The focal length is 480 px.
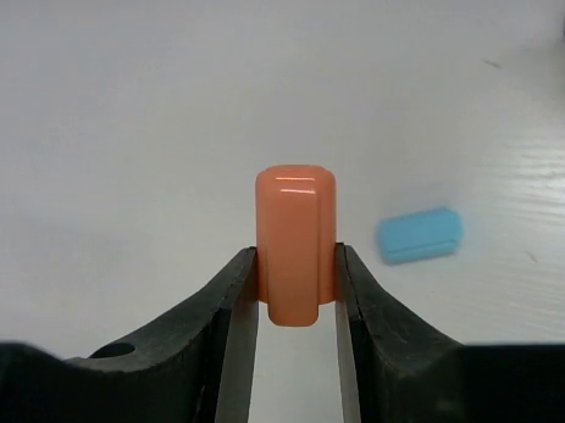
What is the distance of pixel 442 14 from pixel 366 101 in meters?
0.068

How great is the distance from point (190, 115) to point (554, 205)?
238 mm

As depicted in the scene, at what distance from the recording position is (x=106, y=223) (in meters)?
0.359

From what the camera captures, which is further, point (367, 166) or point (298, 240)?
point (367, 166)

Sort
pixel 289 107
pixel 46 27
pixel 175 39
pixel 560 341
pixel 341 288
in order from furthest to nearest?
pixel 46 27 → pixel 175 39 → pixel 289 107 → pixel 560 341 → pixel 341 288

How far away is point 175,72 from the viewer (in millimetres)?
355

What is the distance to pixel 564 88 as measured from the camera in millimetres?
239

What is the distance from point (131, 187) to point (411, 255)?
21.0cm

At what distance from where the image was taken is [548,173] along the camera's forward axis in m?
0.236

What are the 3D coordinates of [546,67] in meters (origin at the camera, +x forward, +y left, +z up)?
(0.245, -0.140, 0.077)

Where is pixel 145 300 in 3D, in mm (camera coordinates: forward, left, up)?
(333, 92, -60)

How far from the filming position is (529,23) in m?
0.252

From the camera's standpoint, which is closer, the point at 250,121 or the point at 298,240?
the point at 298,240

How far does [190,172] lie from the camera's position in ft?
1.096

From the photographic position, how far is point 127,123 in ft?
1.203

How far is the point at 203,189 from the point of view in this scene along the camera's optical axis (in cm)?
32.7

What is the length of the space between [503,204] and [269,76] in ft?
0.554

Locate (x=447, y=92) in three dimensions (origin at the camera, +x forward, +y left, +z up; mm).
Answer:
(266, -94, 68)

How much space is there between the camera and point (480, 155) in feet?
0.829

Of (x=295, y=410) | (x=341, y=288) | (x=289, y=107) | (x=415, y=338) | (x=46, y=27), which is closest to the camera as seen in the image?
(x=415, y=338)

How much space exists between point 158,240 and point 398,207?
166 millimetres

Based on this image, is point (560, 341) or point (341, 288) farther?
point (560, 341)

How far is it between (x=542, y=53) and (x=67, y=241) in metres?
0.344
